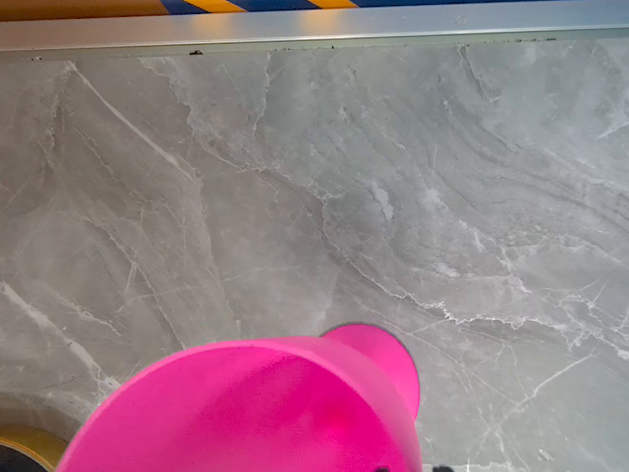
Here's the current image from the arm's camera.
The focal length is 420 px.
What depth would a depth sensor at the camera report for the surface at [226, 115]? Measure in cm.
29.9

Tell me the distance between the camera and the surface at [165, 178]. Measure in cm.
30.2

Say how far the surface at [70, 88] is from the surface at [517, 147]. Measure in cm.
29.9

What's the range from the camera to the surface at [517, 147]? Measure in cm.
24.8

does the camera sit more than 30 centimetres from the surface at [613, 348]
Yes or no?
no

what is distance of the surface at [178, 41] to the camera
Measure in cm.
32.2

